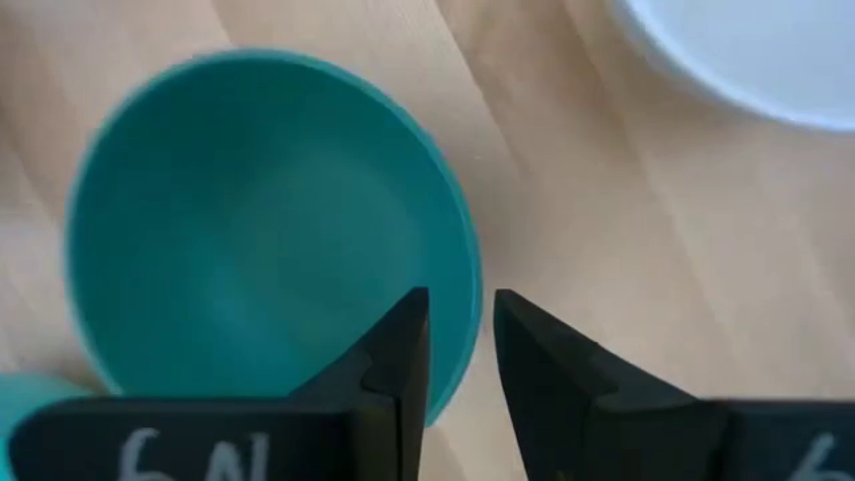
Input: Does the teal bowl located at 269,211 fall outside a 21 centimetres radius around the gripper's fingertips?
a) No
b) Yes
Output: a
Input: What horizontal direction, left or right, takes the teal bowl located at 269,211 to the white bowl located at 762,52 in this picture?
a) left
b) right
Output: b
Input: Up or down in the image: which way must the teal bowl located at 269,211 move to reach the white bowl located at 762,52?
a) up
b) down
Output: a
